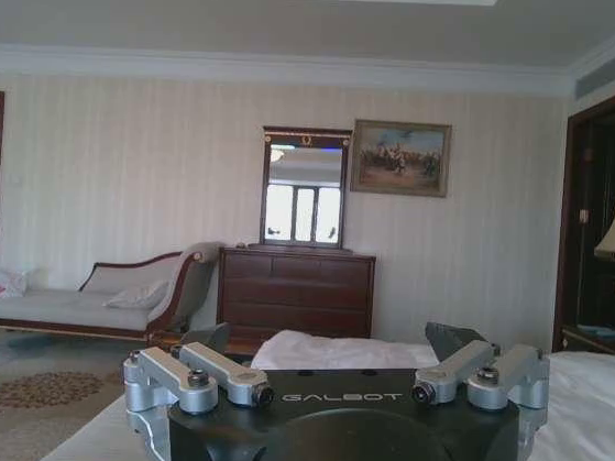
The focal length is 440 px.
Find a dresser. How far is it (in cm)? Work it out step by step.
Position in the image: (315, 292)
Edge pixels: (219, 298), (371, 304)
Apparent size = √((371 - 219)² + (304 - 298)²) = 152 px
Physical size ≈ 112.7 cm
Depth = focal length · physical size / apparent size = 440 · 112.7 / 152 = 326.2 cm
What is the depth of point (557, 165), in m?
3.558
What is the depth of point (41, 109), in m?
3.732
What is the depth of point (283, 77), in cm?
365.9
